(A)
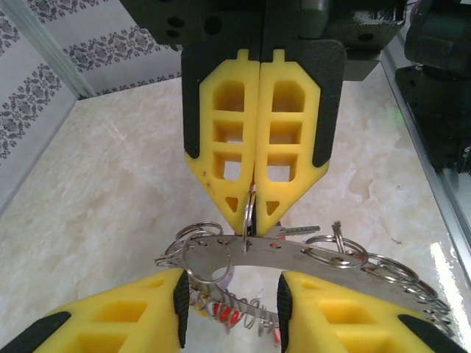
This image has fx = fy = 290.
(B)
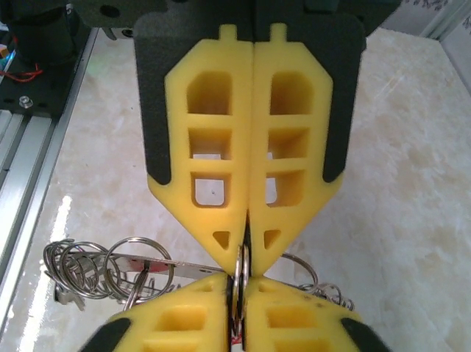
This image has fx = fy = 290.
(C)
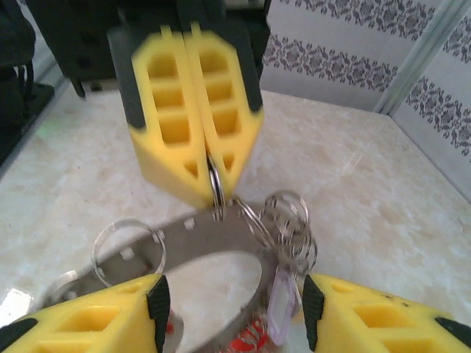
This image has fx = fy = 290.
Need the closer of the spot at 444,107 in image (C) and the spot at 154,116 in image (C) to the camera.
the spot at 154,116 in image (C)

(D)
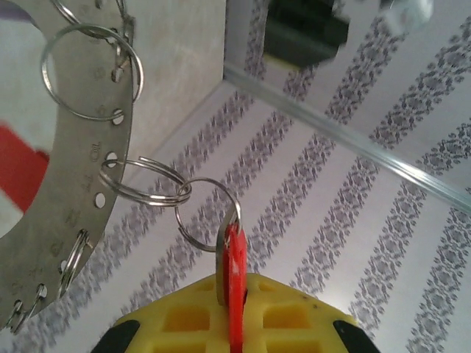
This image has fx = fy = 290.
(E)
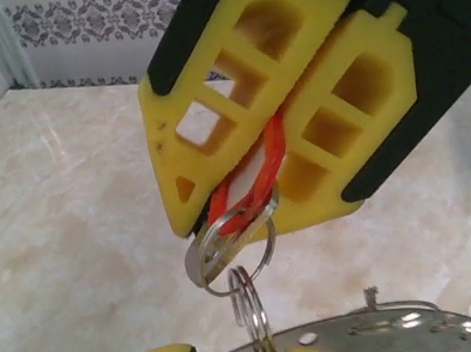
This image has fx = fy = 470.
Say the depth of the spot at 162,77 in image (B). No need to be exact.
Close to 7 centimetres.

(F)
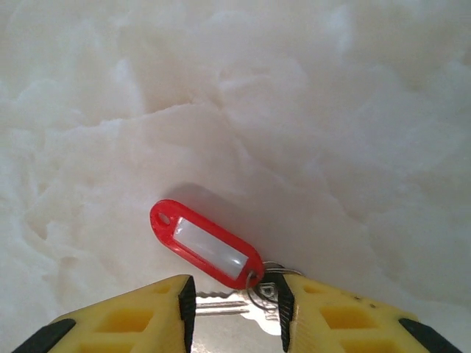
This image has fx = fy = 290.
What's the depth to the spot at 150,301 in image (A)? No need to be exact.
The camera is 7 centimetres from the spot at 150,301 in image (A).

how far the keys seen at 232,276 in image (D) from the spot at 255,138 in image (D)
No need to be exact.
Looks like 76 centimetres.

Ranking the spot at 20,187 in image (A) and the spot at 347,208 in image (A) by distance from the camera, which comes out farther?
My answer is the spot at 20,187 in image (A).

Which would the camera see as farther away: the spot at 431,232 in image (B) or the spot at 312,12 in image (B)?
The spot at 431,232 in image (B) sits farther back.

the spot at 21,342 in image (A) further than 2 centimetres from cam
yes

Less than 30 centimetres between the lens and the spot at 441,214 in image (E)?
no

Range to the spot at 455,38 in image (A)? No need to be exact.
Roughly 29 centimetres.

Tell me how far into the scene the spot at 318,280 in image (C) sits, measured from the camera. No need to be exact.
Somewhere near 8 centimetres.

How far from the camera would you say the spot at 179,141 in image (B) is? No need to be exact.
Depth: 7 centimetres.

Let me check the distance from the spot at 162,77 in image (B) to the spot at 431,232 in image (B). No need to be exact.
It comes to 44 centimetres.

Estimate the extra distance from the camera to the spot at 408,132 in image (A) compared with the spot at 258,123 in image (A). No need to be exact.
Around 28 centimetres, I think.

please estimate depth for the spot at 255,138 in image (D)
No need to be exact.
The spot at 255,138 in image (D) sits about 81 centimetres away.

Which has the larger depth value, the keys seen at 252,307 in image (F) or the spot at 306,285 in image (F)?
It would be the keys seen at 252,307 in image (F).

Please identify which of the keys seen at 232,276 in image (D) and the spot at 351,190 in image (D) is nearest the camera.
The keys seen at 232,276 in image (D), it seems.

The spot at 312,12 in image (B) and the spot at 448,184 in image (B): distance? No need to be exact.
I get 49 centimetres.

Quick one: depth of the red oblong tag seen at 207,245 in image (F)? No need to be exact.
The red oblong tag seen at 207,245 in image (F) sits about 11 centimetres away.

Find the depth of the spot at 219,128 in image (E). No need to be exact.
10 centimetres from the camera.

